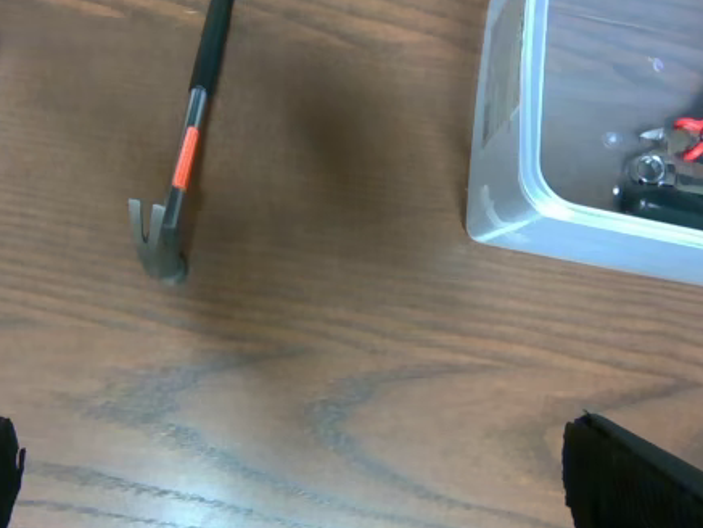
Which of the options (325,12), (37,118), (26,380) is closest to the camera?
(26,380)

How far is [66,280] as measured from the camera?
0.262 meters

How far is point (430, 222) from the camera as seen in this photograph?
0.300 metres

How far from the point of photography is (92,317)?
26.1 centimetres

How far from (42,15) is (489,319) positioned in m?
0.310

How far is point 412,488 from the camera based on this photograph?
0.272m

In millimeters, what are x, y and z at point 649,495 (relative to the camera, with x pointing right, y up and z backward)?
(40, -31, -74)

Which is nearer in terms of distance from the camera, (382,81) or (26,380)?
(26,380)

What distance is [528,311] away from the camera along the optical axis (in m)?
0.300

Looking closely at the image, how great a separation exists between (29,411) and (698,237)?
0.310 metres

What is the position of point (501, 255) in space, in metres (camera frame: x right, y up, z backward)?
(0.084, 0.005, -0.304)

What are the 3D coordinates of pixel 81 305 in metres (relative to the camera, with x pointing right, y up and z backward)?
(-0.141, -0.021, -0.261)

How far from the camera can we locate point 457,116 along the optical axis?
31.5 cm

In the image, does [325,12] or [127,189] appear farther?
[325,12]

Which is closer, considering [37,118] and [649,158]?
[37,118]

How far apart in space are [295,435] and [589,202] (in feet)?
0.706

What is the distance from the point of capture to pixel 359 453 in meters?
0.271

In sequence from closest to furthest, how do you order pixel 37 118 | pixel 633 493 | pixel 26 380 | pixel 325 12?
pixel 633 493, pixel 26 380, pixel 37 118, pixel 325 12

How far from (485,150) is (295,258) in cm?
11.4

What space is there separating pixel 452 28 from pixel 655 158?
14.6 centimetres

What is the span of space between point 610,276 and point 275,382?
0.654 ft

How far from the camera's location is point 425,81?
317 millimetres

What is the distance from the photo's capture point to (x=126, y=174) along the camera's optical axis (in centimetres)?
27.7
